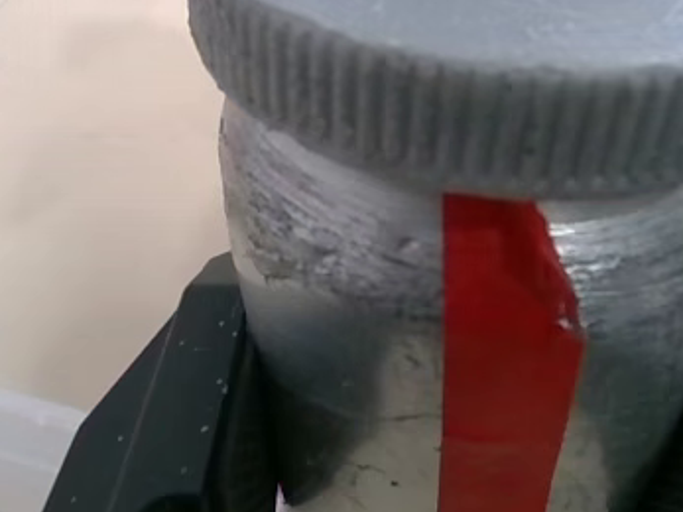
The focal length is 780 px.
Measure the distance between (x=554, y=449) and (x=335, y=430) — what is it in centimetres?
1.8

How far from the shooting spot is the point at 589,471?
6.5 cm

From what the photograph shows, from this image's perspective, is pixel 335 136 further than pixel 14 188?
No

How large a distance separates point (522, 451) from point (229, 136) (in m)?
0.035

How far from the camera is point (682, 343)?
0.196ft

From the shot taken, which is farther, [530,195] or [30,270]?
[30,270]

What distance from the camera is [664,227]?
55 millimetres

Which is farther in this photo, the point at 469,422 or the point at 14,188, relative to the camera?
the point at 14,188

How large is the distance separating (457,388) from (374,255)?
0.48 inches

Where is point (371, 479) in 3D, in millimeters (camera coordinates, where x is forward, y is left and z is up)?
(68, -3, -19)

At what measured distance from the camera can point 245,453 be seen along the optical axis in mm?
67

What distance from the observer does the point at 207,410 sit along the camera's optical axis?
0.211 feet

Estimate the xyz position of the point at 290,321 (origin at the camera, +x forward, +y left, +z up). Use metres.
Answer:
(0.063, 0.004, -0.005)

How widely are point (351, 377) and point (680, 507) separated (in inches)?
1.31

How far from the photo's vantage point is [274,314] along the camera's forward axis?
0.064 meters

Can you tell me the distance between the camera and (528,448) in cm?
6.1

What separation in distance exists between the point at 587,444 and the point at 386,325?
0.79 inches

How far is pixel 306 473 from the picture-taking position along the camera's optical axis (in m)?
0.074

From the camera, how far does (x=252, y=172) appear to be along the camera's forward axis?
60mm

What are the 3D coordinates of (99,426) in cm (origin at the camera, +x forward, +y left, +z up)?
(6.6, 2.0, -1.4)
